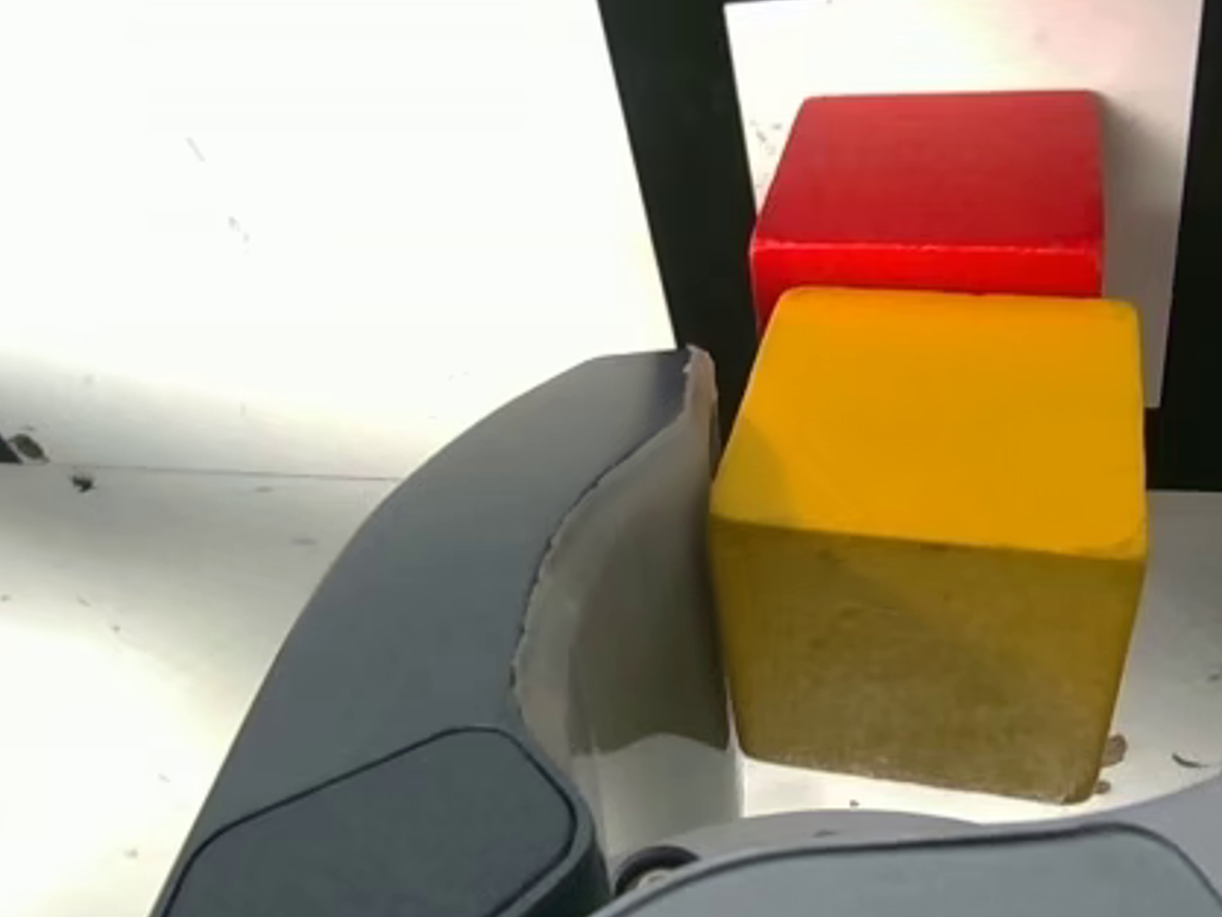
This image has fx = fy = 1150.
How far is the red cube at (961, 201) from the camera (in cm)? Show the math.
Real size ≈ 4.0 cm
Edge pixels: (756, 214), (1102, 193)
Size in pixels = √((1102 - 756)² + (214 - 193)²) = 347 px
Depth = focal length × real size / size in pixels = 1150 × 4.0 / 347 = 13.3 cm
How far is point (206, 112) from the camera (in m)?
0.19
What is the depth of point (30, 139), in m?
0.20
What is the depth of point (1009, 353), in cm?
11.8
